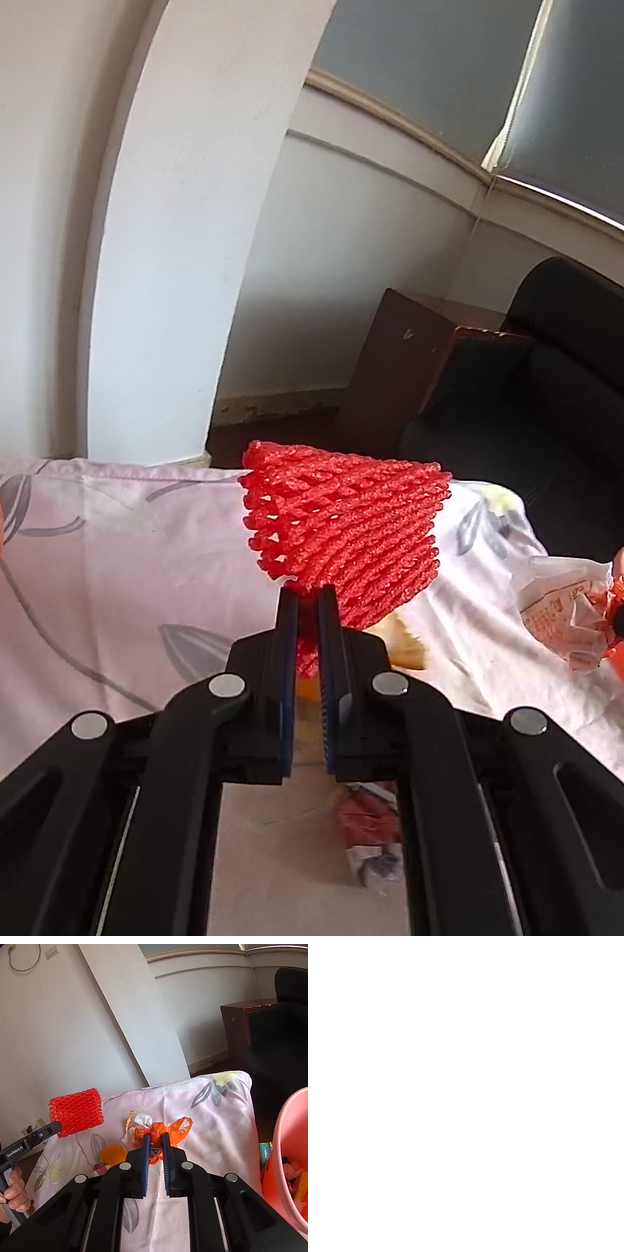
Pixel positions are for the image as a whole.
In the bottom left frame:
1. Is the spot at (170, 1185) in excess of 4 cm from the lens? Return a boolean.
true
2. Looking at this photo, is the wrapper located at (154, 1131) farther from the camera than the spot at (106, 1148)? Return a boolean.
false
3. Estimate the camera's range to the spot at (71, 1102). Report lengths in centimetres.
Close to 19.8 cm.
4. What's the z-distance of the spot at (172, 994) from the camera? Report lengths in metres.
0.816 m.
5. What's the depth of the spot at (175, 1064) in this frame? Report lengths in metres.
About 0.872 m.
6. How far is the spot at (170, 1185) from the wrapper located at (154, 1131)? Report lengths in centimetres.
~6.1 cm
